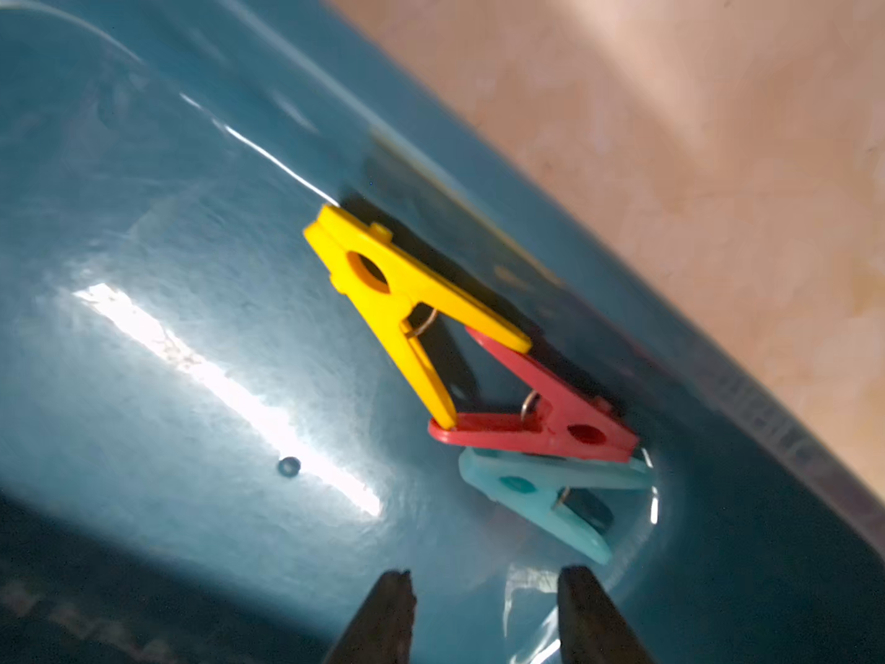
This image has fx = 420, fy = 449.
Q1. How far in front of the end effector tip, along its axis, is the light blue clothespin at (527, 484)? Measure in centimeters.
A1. 3.3

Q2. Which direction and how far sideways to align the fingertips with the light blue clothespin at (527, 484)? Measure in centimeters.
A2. right 1.4

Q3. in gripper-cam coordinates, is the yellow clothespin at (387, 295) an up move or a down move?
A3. up

